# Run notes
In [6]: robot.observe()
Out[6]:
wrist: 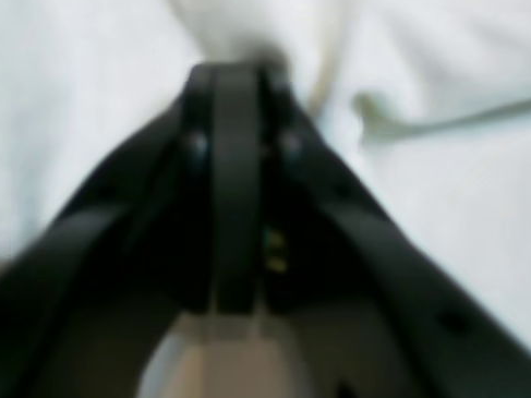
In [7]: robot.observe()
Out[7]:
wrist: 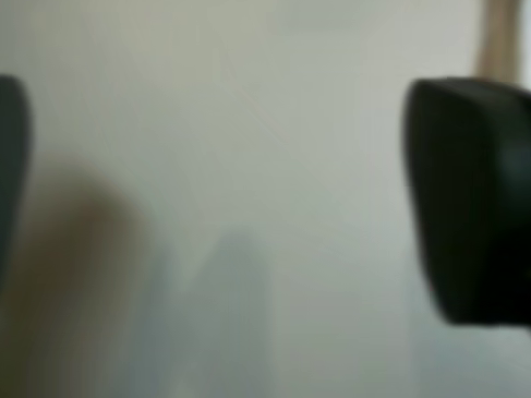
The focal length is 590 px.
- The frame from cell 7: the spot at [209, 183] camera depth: 218 mm
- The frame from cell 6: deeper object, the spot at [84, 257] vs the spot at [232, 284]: The spot at [232, 284]
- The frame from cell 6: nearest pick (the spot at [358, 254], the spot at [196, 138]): The spot at [358, 254]
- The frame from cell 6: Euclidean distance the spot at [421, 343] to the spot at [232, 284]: 43 mm
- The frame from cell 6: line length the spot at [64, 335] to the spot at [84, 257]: 11 mm
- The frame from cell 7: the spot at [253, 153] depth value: 218 mm
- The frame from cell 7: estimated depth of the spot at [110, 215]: 218 mm
